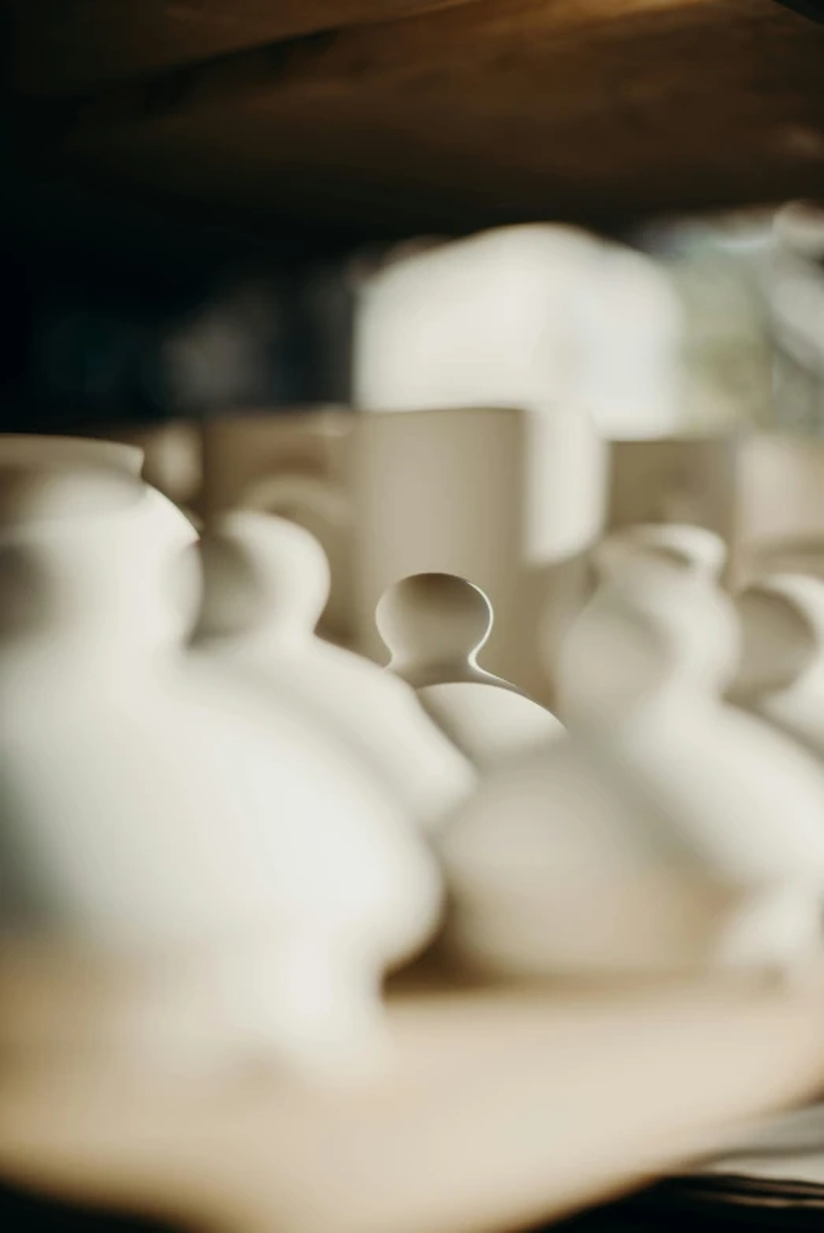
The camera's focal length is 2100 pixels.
### The white mug at (465, 517) — how wide is it in reality?
approx. 114 mm

